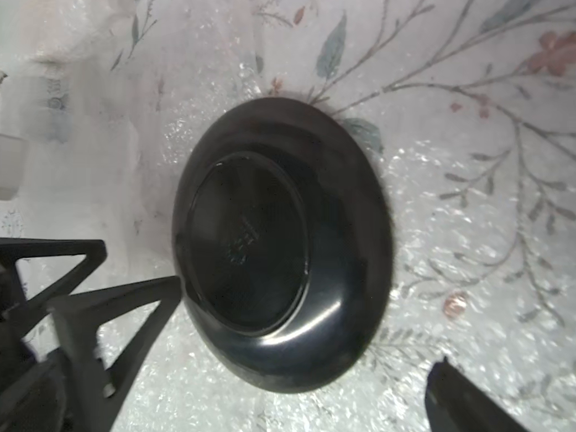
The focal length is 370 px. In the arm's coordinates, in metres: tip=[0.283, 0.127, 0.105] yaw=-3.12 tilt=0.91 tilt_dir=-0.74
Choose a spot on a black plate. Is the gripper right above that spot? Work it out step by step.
Black plate: at (281, 217)
Going straight down, the gripper lands at: (394, 317)
Gap right in the image ~ -0.049 m
Gap up in the image ~ 0.041 m
Image right, in the arm's axes = (cos(yaw), sin(yaw)) = (cos(-3.12), sin(-3.12)) = (-1.000, -0.022)
Image up, in the arm's axes = (-sin(yaw), cos(yaw)) = (0.022, -1.000)
Move = gap right * image right + gap up * image up = -0.049 * (-1.000, -0.022) + 0.041 * (0.022, -1.000) = (0.050, -0.040) m
Target = tip + move = (0.283, 0.127) + (0.050, -0.040) = (0.333, 0.087) m
Length of the move = sqrt(0.050**2 + (-0.040)**2) = 0.064 m
Lined up (within 0.02 m)? 0.064 >= 0.02, so no
